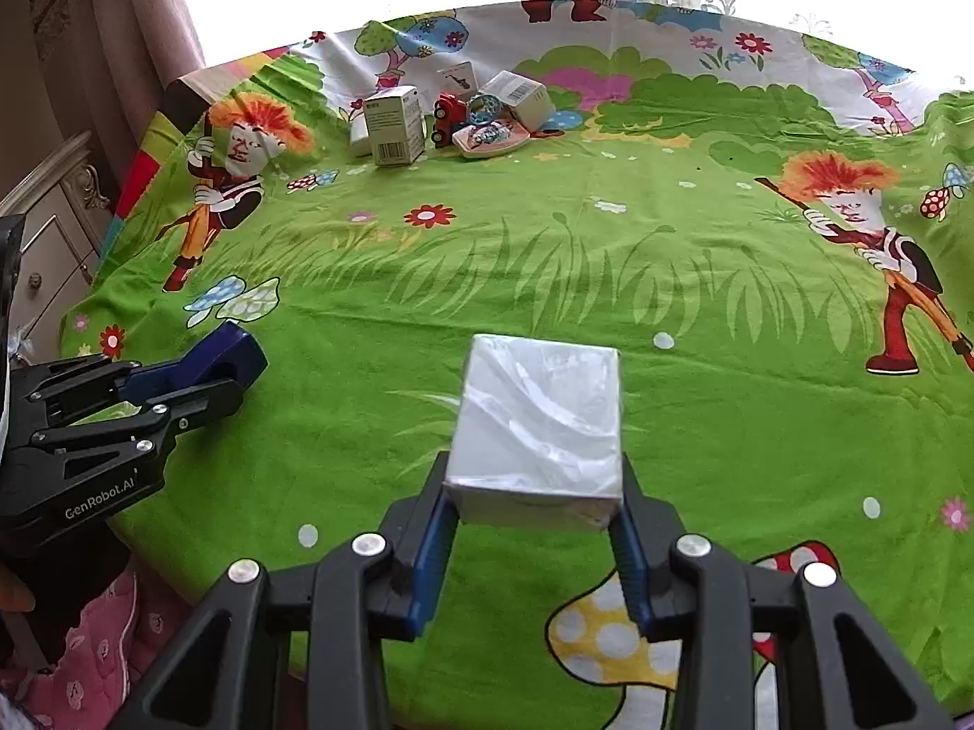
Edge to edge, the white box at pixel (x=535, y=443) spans 4cm.
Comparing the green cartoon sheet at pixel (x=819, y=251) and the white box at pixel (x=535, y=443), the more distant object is the green cartoon sheet.
